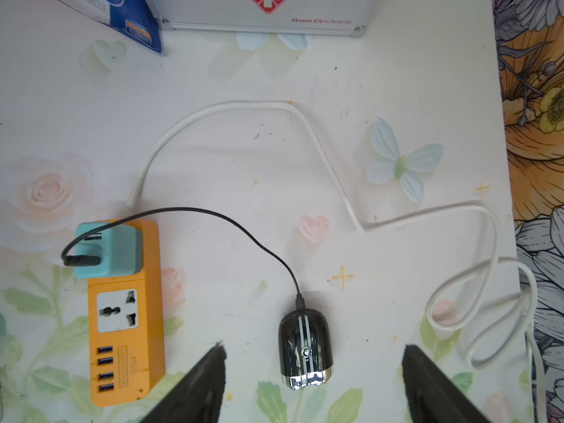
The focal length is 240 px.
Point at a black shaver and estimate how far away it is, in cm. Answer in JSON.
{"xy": [305, 348], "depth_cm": 24.5}
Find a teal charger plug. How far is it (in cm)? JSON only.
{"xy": [114, 244], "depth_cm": 18.8}
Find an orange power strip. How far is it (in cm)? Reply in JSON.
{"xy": [126, 338], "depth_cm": 22.2}
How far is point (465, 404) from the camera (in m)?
0.065
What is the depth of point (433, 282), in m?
0.309
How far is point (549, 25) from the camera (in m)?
0.332
